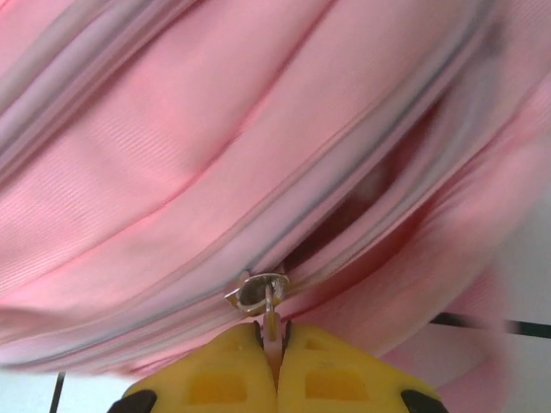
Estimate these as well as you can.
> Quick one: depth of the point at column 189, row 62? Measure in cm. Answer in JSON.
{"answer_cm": 8.0}
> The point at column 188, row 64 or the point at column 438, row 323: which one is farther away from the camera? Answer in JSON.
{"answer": "point at column 438, row 323"}
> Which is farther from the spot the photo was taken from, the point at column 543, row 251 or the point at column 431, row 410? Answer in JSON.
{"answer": "point at column 543, row 251"}
